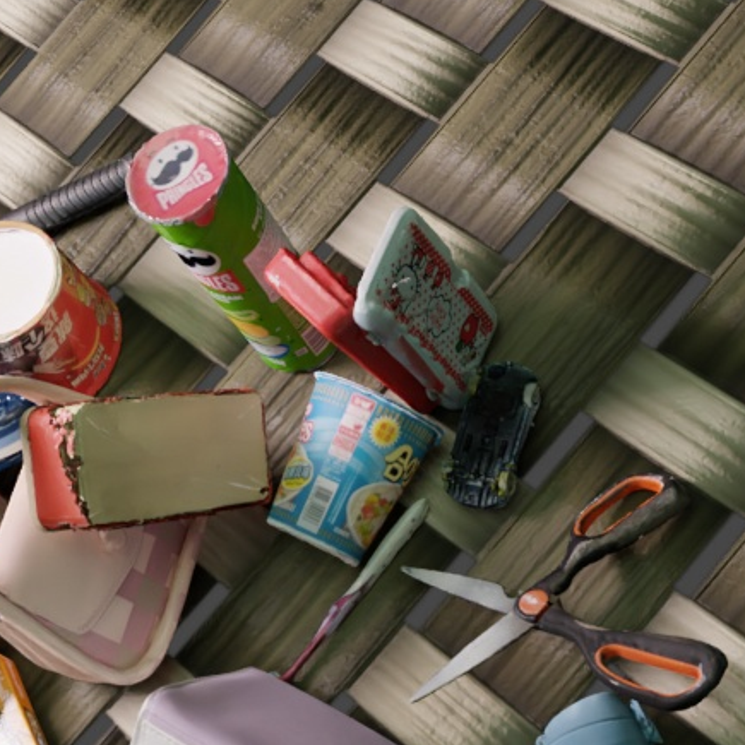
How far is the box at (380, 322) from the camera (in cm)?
103.8
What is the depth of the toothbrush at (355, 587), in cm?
108.1
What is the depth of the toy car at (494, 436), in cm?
107.2
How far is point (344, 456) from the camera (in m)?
1.027
